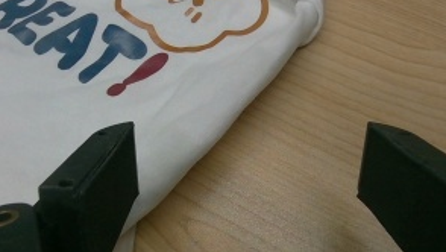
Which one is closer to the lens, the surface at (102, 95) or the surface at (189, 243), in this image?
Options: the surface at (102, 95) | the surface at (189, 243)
the surface at (189, 243)
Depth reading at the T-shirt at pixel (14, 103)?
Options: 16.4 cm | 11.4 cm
16.4 cm
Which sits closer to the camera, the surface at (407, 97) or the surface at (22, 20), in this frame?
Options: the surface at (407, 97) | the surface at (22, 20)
the surface at (407, 97)
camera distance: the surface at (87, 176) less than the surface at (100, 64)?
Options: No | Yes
Yes
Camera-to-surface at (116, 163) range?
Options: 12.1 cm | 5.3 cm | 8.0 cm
8.0 cm
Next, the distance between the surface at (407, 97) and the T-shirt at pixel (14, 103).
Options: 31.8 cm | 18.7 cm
18.7 cm
